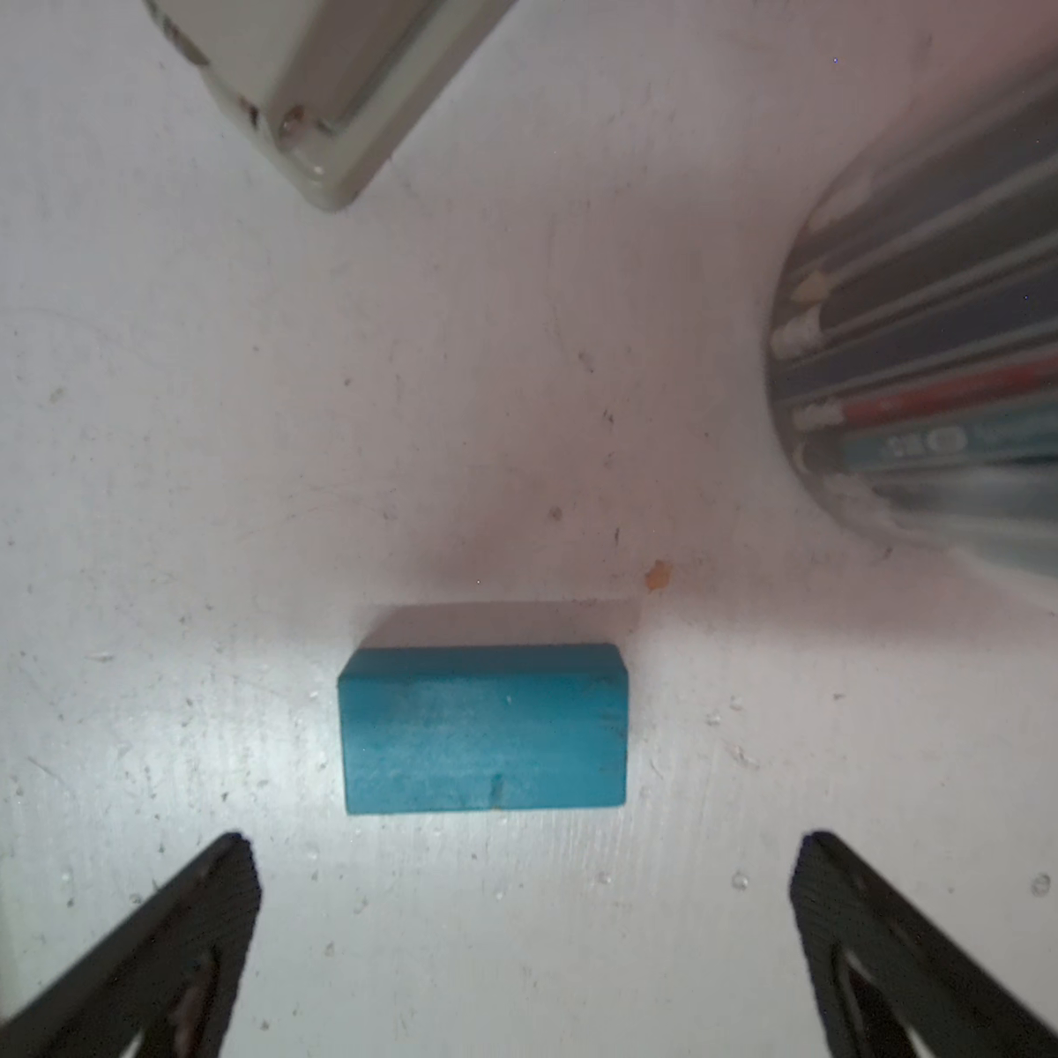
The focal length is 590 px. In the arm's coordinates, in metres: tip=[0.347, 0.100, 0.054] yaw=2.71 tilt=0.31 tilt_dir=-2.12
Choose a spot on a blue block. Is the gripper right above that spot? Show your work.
Blue block: pixel (484, 728)
Where the gripper would land: (534, 762)
Gap right in the picture ≈ -0.011 m
Gap up in the picture ≈ 0.007 m
Picture right, in the arm's axes = (cos(yaw), sin(yaw)) = (cos(2.71), sin(2.71)) = (-0.908, 0.418)
Picture up, in the arm's axes = (-sin(yaw), cos(yaw)) = (-0.418, -0.908)
Move = gap right · picture right + gap up · picture up = -0.011 · (-0.908, 0.418) + 0.007 · (-0.418, -0.908) = (0.007, -0.011) m
Target = tip + move = (0.347, 0.100) + (0.007, -0.011) = (0.354, 0.089) m
Length of the move = √(0.007² + (-0.011)²) = 0.013 m
Lined up (within 0.02 m)? 0.013 < 0.02, so yes
